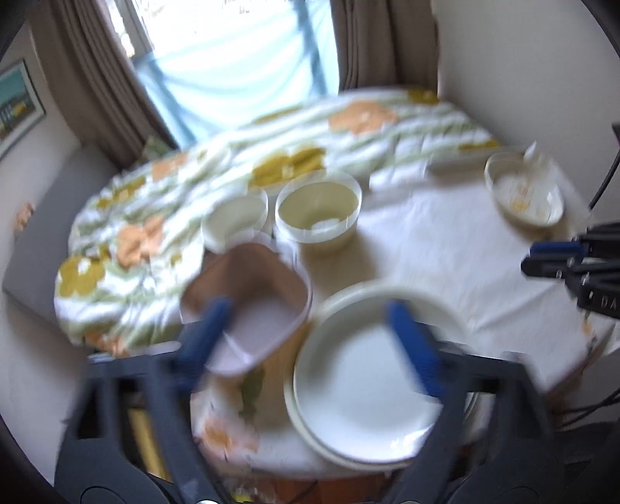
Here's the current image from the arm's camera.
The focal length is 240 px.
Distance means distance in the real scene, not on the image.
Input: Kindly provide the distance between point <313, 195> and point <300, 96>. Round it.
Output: 128 cm
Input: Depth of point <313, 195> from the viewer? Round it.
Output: 37 cm
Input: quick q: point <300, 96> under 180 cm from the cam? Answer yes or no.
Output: Yes
